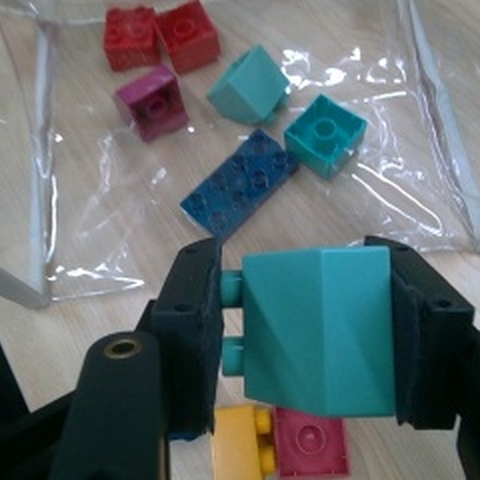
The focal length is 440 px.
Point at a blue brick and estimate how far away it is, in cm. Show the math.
Pixel: (253, 173)
Opposite edges: (200, 224), (278, 146)
Span in the image = √((278 − 200)² + (224 − 146)²) = 110 px
Actual span ≈ 6.2 cm
Depth = focal length × actual span / span in the image = 440 × 6.2 / 110 = 24.8 cm
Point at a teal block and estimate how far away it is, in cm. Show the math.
Pixel: (247, 95)
Opposite edges: (226, 116), (277, 65)
Span in the image = √((277 − 226)² + (116 − 65)²) = 72 px
Actual span ≈ 4.0 cm
Depth = focal length × actual span / span in the image = 440 × 4.0 / 72 = 24.4 cm
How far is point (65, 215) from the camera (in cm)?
25.1
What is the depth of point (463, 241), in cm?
22.7
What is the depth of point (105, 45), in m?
0.267
